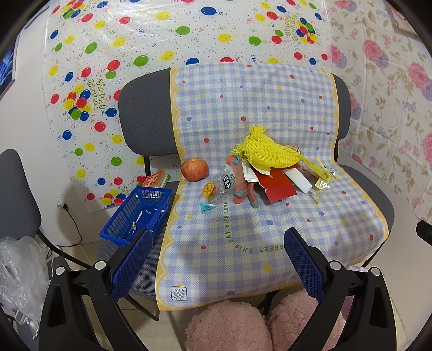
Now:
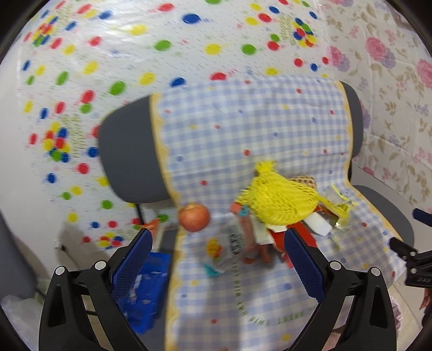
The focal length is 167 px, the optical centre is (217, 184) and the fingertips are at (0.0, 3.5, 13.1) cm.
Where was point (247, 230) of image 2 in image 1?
[238, 172]
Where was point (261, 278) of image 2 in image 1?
[247, 214]
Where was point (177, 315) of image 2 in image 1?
[171, 242]
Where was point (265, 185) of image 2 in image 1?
[254, 139]
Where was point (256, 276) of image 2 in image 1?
[243, 213]
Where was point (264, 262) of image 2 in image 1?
[250, 201]
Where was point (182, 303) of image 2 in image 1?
[177, 232]
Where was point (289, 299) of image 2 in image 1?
[270, 232]
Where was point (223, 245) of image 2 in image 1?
[217, 185]
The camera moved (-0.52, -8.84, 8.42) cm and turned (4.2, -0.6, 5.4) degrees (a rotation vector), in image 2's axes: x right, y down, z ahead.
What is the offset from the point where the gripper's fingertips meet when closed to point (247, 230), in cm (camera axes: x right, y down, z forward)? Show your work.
Same point in image 1: (238, 172)
Lens distortion: small
Corrected for the turn = (238, 172) rotated by (-4.2, 0.6, -5.4) degrees = (239, 182)
Parallax in y = 182 - 230 = -48 px
Pixels from centre = 182 - 184 = -2 px
Depth = (focal length * move down - pixels from centre * move ahead) / parallax = (167 * (-8.84) - (-2) * 8.42) / (-48) = (-1476.28 - (-16.84)) / (-48) = -1459.44 / (-48) = 30.4 cm
Right of the camera: about 5.6 cm
Down from the camera: about 8.9 cm
Offset = (right, down, depth) - fingertips = (5.6, 8.9, 30.4) - (0.0, 3.5, 13.1) = (5.6, 5.4, 17.3) cm
If I closed now, would that point be between the fingertips? no
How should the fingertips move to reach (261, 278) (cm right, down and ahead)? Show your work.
Same point in image 1: (247, 214)
Lens distortion: too large to triangulate
Depth by eye: about 26.9 cm
Right of the camera: about 8.1 cm
Down from the camera: about 17.6 cm
Offset = (right, down, depth) - fingertips = (8.1, 17.6, 26.9) - (0.0, 3.5, 13.1) = (8.1, 14.1, 13.8) cm
If I closed now, would that point be between the fingertips? no
